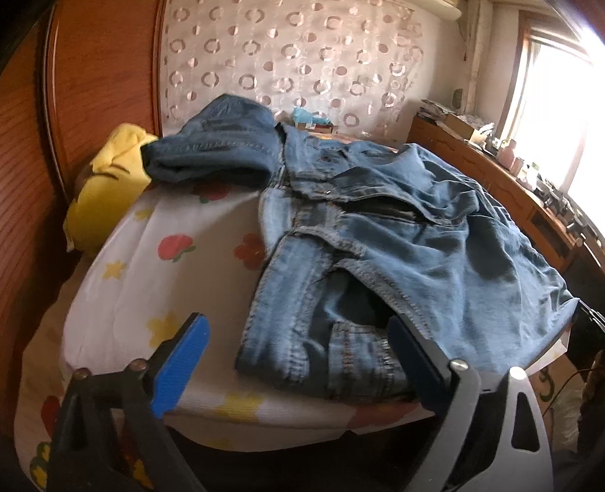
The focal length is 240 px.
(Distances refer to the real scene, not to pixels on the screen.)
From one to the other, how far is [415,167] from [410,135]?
209.4 cm

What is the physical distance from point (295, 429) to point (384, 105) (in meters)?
2.284

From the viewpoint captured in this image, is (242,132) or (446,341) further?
(242,132)

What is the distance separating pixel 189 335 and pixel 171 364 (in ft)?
0.062

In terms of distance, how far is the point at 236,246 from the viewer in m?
0.206

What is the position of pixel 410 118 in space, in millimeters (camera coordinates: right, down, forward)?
(1057, -1253, 1873)

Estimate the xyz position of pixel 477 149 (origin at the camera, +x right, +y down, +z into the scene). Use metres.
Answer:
(1.326, -0.740, 1.294)

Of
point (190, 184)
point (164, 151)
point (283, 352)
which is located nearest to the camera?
point (283, 352)

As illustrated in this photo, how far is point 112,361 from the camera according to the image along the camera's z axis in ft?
0.353

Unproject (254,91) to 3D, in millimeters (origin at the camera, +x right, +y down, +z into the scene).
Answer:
(-396, -1288, 1619)

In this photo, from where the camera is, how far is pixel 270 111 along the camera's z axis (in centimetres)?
39.0

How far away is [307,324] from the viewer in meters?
0.145

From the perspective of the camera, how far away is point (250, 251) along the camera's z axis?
0.667 ft

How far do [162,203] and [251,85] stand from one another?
1868 mm

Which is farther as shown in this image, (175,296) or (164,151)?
(164,151)

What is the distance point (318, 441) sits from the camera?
12.3 centimetres

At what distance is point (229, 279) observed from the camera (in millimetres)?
179

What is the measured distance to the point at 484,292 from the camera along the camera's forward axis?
7.60 inches

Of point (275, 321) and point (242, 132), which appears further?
point (242, 132)

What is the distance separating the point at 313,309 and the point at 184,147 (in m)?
0.227

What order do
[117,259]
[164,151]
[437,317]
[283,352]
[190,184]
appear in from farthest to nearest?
[190,184] → [164,151] → [117,259] → [437,317] → [283,352]

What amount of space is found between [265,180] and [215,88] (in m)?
1.902

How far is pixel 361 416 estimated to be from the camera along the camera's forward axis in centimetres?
11.4
